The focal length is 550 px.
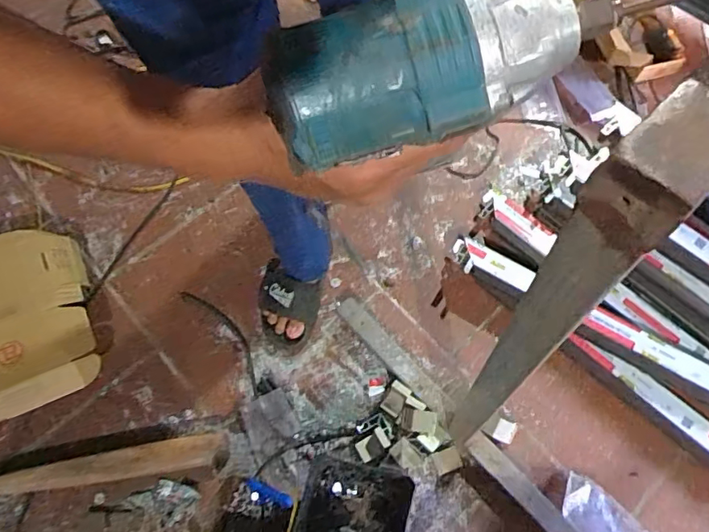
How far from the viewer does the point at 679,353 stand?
0.929m

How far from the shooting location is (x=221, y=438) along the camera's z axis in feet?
3.147

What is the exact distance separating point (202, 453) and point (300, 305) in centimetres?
29.8

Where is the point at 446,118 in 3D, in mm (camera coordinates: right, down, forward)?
(35, -56, 210)

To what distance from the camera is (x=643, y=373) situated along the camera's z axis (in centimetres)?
94.9

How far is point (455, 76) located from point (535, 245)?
3.112ft

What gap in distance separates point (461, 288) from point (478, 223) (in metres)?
0.149

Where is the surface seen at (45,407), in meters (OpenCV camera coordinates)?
(-0.523, 0.240, 0.970)

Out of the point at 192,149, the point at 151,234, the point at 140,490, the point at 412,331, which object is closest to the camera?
the point at 192,149

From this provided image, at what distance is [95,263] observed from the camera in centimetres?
115.8

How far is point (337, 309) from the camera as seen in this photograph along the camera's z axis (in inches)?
42.52

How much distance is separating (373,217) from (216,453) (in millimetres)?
553

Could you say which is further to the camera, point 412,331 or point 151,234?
point 151,234

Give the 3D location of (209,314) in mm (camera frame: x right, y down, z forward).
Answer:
(-280, 94, 1085)

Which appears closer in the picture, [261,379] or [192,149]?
[192,149]

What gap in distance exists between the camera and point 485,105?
0.686ft

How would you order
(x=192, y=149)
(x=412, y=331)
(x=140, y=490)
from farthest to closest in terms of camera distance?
(x=412, y=331) > (x=140, y=490) > (x=192, y=149)

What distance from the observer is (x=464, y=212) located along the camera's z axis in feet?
3.864

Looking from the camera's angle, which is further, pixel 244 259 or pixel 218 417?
pixel 244 259

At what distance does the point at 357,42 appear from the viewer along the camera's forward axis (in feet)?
0.671

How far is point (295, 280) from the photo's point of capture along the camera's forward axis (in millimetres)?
1015

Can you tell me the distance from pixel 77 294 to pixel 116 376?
0.176 metres

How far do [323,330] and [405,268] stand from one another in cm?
21.1
